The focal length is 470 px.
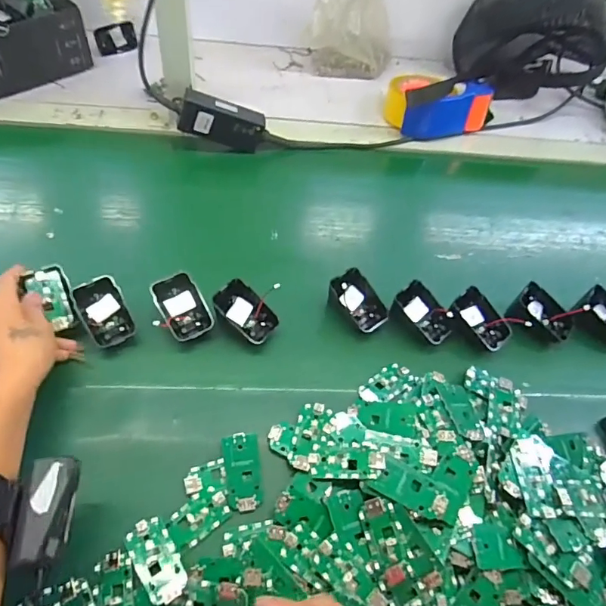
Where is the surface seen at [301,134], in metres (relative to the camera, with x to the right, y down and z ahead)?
(-0.003, -0.262, 0.719)

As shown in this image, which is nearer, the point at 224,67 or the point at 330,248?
the point at 224,67

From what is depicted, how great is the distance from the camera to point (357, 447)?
1.356 ft

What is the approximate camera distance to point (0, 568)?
0.975 ft

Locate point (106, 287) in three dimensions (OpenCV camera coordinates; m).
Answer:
(-0.205, -0.016, 0.481)

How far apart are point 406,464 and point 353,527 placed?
0.068 metres

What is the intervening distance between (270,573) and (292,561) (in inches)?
0.77

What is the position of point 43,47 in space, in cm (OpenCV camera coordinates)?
(-38.3, -37.6, 67.4)

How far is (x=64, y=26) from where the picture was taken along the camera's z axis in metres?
0.683

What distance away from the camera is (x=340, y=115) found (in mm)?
763

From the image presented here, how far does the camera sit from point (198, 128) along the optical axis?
0.630 m

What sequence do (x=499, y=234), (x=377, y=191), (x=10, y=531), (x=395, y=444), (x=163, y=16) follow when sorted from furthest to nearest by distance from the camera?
(x=377, y=191) > (x=499, y=234) > (x=163, y=16) > (x=395, y=444) > (x=10, y=531)

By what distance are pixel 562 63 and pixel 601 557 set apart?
810 mm

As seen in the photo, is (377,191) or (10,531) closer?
(10,531)

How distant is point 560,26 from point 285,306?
70.9 cm

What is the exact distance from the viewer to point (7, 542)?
0.305 m

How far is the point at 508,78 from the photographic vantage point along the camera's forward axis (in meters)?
0.880

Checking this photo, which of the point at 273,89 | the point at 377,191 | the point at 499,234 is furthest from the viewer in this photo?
the point at 377,191

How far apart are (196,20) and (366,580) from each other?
35.38 inches

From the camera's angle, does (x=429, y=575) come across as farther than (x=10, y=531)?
Yes

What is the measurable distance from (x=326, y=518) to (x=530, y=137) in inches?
26.79

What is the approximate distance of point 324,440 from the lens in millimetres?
422

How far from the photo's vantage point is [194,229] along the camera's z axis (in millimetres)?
883
